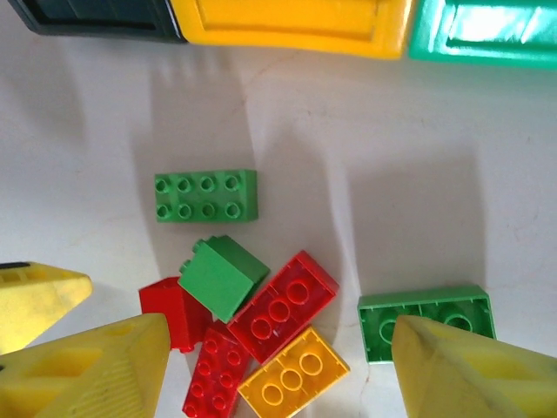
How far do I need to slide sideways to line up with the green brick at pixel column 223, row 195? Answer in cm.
3.5 left
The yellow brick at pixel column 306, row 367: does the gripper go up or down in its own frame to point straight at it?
down
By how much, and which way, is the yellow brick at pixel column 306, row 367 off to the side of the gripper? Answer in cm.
1.5 right
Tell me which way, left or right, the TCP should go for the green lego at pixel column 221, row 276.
left
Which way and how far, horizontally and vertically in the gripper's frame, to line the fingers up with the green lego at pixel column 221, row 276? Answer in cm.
3.4 left; 5.0 down
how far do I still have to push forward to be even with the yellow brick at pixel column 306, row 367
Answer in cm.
6.5
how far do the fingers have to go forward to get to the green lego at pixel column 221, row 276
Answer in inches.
3.5
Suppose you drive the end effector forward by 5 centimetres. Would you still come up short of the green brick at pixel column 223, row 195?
yes
